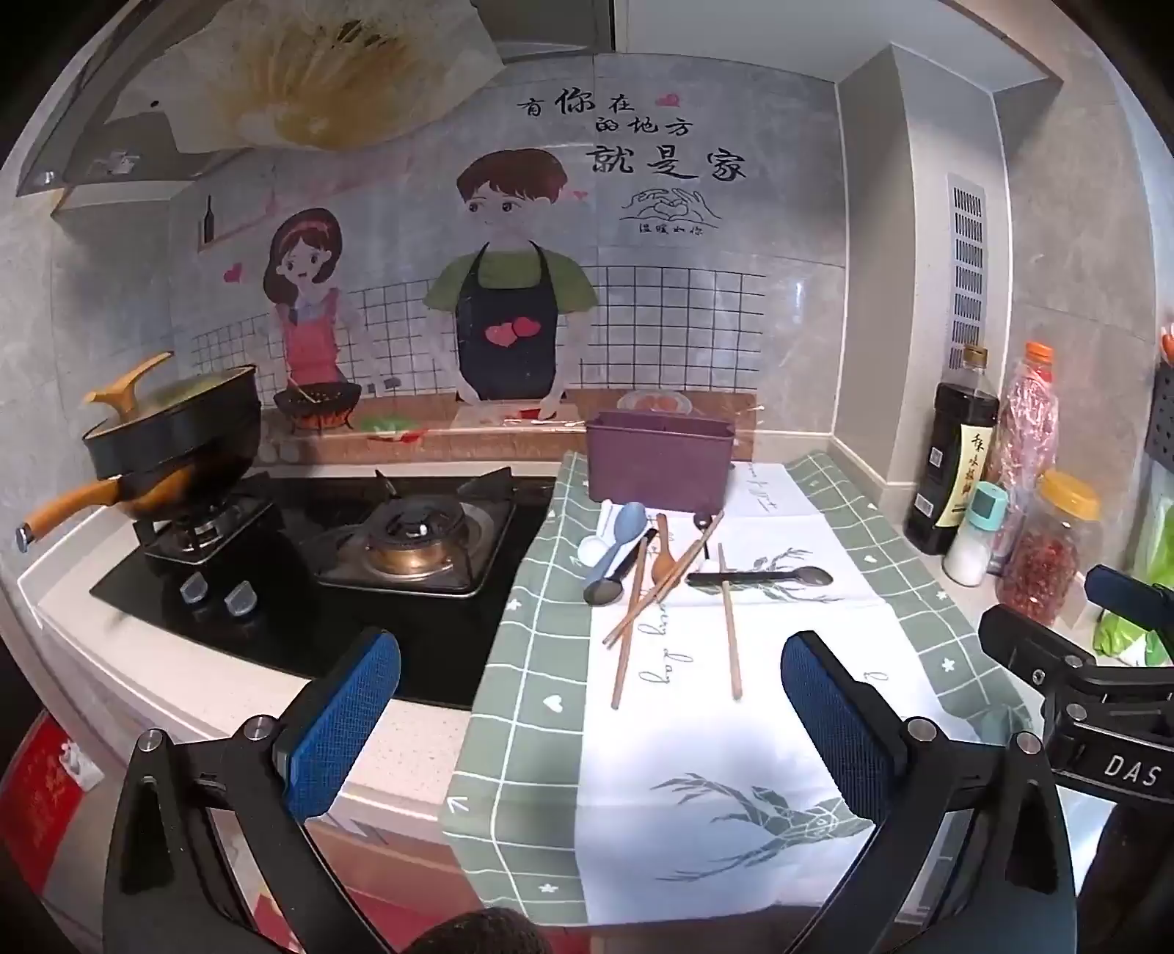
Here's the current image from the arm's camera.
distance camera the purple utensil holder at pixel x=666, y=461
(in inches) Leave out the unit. 21.7
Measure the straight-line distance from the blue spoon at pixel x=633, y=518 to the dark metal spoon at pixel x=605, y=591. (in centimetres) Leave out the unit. 13.8
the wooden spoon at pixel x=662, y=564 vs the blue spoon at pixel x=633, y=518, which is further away blue spoon
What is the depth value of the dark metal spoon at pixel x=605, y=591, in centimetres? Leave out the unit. 42.4
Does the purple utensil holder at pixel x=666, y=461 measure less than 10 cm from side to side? Nope
